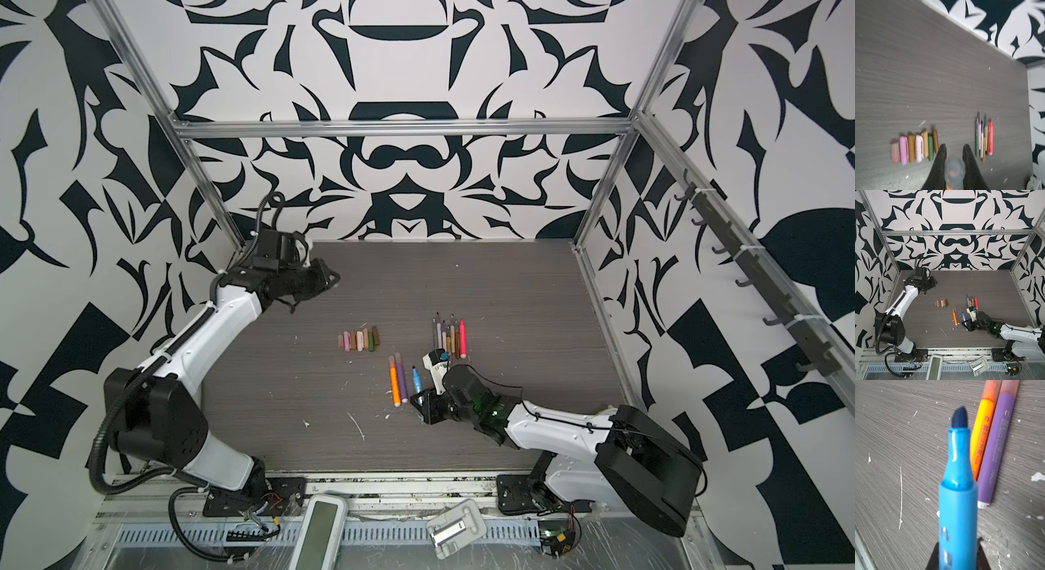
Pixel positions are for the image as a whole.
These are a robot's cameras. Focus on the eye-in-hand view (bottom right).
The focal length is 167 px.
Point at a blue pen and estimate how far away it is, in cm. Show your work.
Position in the image: (957, 484)
Endpoints: (939, 504), (977, 504)
Apparent size = 977 − 939 = 38 px
Physical size ≈ 1.3 cm
Distance from the camera = focal length × physical size / apparent size = 167 × 1.3 / 38 = 5.7 cm
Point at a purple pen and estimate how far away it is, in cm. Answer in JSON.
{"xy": [997, 443], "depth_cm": 14.8}
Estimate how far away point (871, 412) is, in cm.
33.4
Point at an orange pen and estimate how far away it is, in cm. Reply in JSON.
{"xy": [984, 427], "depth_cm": 16.0}
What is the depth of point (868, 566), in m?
0.237
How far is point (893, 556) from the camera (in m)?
0.213
